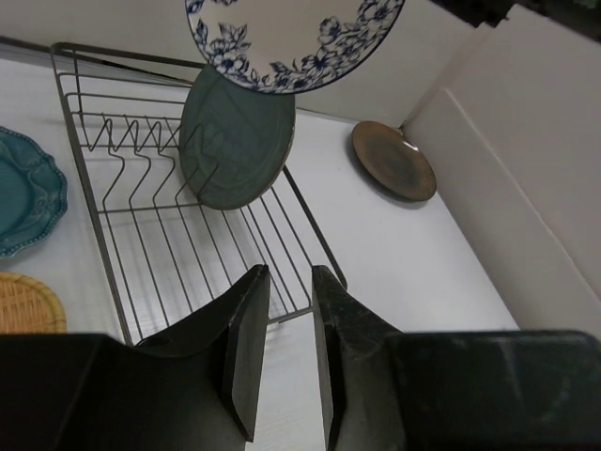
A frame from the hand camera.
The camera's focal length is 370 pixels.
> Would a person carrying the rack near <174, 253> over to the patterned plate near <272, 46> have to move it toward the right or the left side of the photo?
right
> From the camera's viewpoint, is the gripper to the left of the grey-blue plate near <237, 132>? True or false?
False.
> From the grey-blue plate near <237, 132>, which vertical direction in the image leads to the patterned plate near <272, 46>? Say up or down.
up
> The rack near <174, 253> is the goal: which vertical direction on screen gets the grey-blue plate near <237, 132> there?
down
